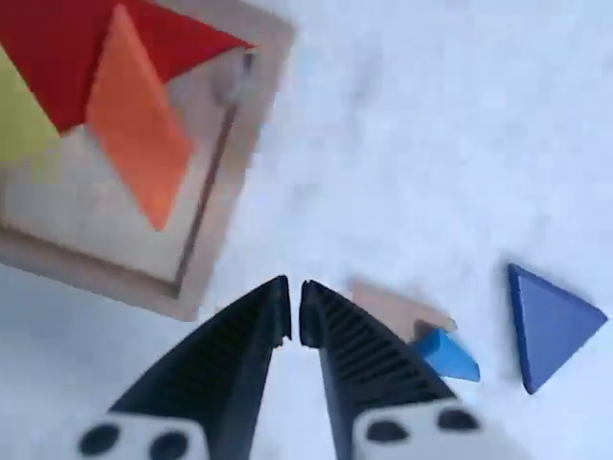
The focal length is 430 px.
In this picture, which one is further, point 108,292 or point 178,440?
point 108,292

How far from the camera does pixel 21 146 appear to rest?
0.148m

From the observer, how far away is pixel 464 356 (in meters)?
0.179

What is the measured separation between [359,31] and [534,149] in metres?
0.072

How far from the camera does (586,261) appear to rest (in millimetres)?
168

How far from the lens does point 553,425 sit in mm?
207

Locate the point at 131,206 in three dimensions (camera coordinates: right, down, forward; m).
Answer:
(-0.069, -0.009, 0.161)

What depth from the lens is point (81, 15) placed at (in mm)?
129

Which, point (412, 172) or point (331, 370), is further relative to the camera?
point (412, 172)

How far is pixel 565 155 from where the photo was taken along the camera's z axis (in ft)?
0.491

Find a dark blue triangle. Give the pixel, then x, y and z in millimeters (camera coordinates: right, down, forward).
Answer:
[551, 325], at (93, 38, 172)

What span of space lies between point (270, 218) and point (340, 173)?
0.104 feet

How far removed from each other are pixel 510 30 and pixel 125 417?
14.4 cm

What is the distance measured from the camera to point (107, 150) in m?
0.151

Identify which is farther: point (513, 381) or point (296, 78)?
point (513, 381)

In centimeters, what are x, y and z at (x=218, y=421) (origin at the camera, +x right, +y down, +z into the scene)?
(-1.8, 3.5, 8.0)

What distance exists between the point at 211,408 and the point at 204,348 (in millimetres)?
18

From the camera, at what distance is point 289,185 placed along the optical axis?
15.7 centimetres
